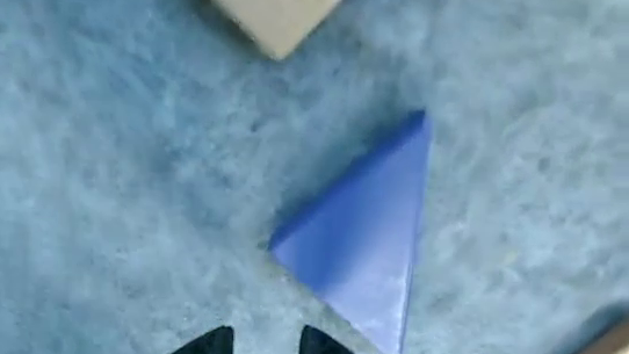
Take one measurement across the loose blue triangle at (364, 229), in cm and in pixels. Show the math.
True size ≈ 3.1 cm
Edge pixels: (288, 218), (416, 238)
Apparent size = √((416 − 288)² + (238 − 218)²) = 130 px
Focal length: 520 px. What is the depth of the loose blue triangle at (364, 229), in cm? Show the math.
Depth = focal length × true size / apparent size = 520 × 3.1 / 130 = 12.4 cm
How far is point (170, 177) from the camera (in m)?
0.13
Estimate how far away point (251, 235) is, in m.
0.13
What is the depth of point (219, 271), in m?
0.14
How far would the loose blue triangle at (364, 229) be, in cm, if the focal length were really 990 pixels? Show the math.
Depth = focal length × true size / apparent size = 990 × 3.1 / 130 = 23.6 cm
